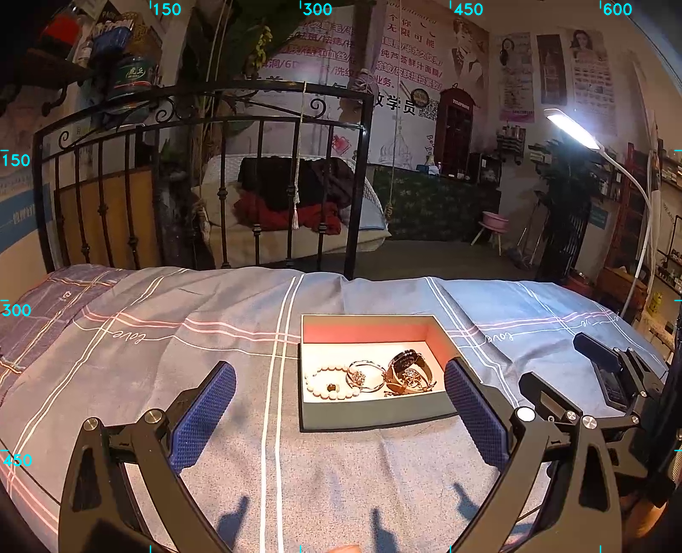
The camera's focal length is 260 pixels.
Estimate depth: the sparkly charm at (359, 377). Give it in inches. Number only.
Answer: 12.2
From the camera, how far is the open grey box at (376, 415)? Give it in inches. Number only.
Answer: 9.4
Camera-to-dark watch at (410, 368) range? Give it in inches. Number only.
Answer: 13.2
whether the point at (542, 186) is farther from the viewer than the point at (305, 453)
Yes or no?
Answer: Yes
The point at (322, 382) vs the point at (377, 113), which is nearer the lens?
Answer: point at (322, 382)
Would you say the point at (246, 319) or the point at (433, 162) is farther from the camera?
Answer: point at (433, 162)
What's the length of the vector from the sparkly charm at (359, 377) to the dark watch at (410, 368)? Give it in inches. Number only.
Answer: 2.9
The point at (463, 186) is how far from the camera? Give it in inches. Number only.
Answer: 101.9
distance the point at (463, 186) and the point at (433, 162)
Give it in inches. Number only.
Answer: 18.2
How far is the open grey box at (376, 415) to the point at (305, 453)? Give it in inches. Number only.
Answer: 3.1
